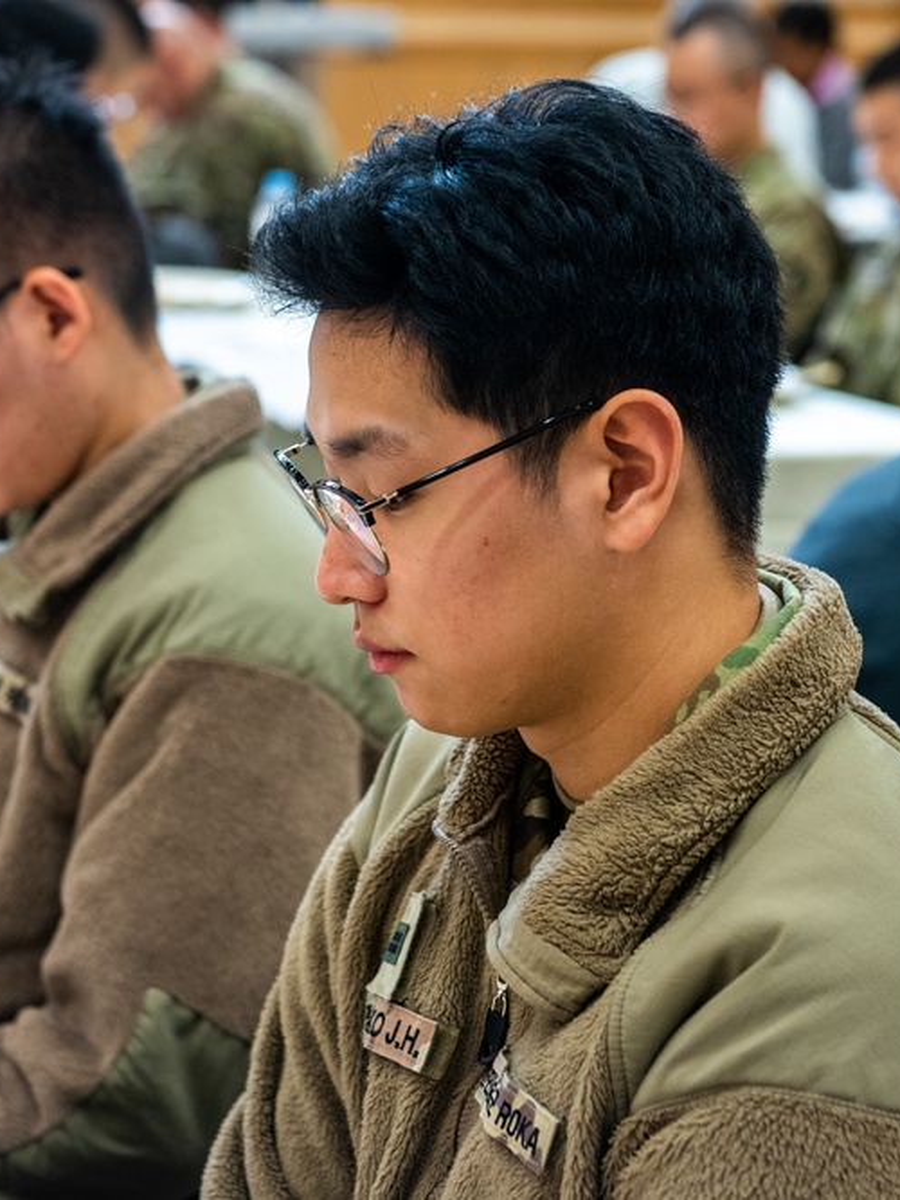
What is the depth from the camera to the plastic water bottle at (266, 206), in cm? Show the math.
Edges: (298, 180), (249, 234)
Real size parallel to the image plane ~ 18.0 cm
Size in the image = sqrt((298 - 249)**2 + (234 - 180)**2) = 73 px
Focal length ~ 2050 px
Depth = focal length * real size / size in the image = 2050 * 18.0 / 73 = 505.5 cm
